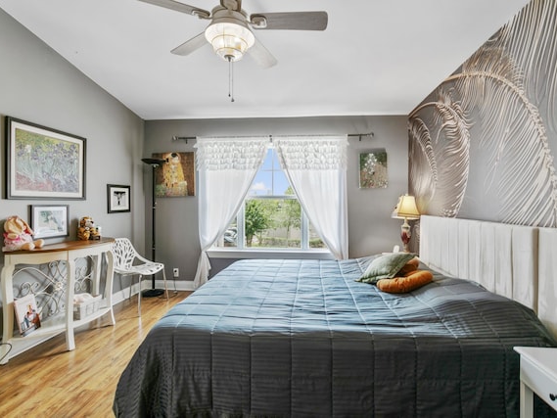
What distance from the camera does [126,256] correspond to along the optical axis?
3842 mm

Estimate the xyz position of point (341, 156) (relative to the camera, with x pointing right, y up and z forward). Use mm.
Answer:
(848, 713, 3915)

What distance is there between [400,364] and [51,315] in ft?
10.4

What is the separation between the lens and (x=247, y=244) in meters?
4.30

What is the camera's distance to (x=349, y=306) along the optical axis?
1.82 m

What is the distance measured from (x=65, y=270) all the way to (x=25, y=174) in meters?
1.00

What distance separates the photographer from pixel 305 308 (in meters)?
1.79

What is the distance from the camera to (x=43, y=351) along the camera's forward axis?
8.45ft

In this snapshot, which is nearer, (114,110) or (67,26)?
(67,26)

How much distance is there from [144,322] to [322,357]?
98.5 inches

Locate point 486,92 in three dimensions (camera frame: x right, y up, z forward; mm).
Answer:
(1573, 882, 2164)

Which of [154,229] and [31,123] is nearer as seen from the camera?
[31,123]

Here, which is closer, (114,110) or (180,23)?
(180,23)

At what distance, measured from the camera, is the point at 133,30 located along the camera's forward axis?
253cm

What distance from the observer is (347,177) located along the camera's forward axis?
13.1 ft

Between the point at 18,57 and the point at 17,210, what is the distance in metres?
1.31

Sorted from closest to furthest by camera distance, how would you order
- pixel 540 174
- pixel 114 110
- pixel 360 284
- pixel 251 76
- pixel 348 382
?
1. pixel 348 382
2. pixel 540 174
3. pixel 360 284
4. pixel 251 76
5. pixel 114 110

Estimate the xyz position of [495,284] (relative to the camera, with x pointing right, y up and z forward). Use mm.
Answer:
(1427, -494, 1873)

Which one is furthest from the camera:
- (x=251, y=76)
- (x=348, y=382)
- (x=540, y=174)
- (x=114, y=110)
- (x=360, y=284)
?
(x=114, y=110)

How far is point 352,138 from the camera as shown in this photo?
156 inches

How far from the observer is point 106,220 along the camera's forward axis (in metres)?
3.64

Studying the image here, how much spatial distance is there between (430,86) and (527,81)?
142 cm

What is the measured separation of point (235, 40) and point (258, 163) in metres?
2.37
